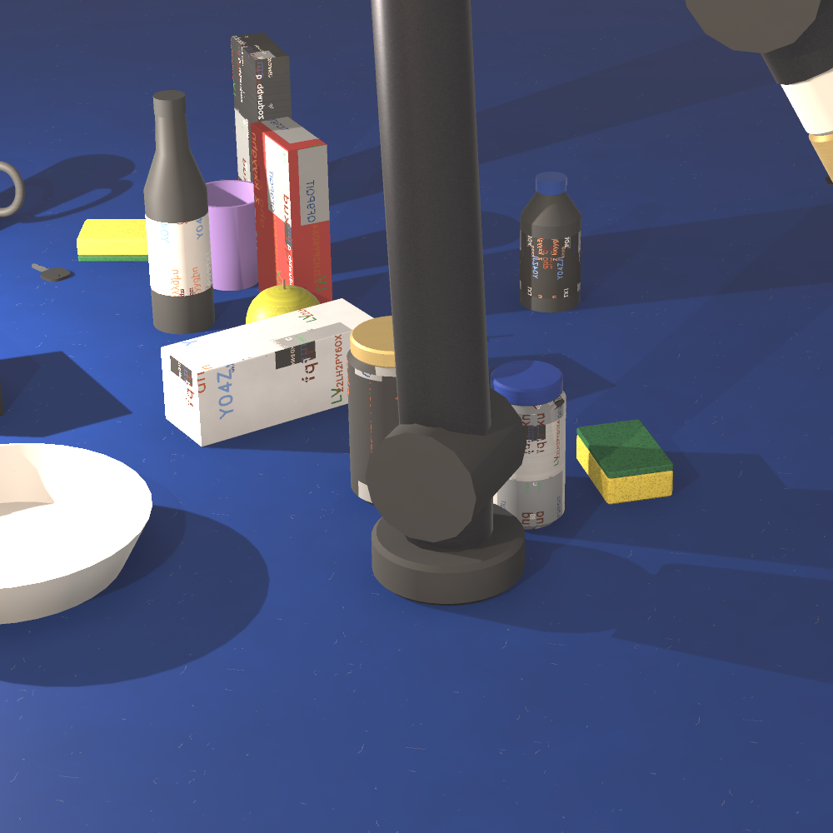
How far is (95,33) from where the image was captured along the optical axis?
10.281ft

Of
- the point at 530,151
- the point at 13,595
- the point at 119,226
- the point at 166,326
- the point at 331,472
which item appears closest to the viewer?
the point at 13,595

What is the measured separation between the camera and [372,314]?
90.15 inches

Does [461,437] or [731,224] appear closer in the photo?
[461,437]

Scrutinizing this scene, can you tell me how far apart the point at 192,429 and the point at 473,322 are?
40.6 cm

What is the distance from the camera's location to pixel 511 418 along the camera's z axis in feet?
5.931

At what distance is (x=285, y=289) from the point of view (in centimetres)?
217.6

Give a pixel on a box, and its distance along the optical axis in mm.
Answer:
(260, 372), 2045 mm

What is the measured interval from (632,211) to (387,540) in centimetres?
81.6

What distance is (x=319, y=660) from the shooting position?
1.728 m

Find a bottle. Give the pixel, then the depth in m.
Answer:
(550, 247), 2.256 m

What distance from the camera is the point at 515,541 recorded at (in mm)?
1812

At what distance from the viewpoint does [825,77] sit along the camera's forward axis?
148.0cm

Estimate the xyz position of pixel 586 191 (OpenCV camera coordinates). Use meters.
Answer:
(0.187, -0.248, 2.579)

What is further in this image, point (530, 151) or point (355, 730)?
point (530, 151)

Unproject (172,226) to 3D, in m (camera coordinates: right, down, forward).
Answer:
(-0.230, -0.179, 2.205)

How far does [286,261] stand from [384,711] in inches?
26.46

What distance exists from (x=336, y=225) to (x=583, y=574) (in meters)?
0.775

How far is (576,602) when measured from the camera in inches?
70.71
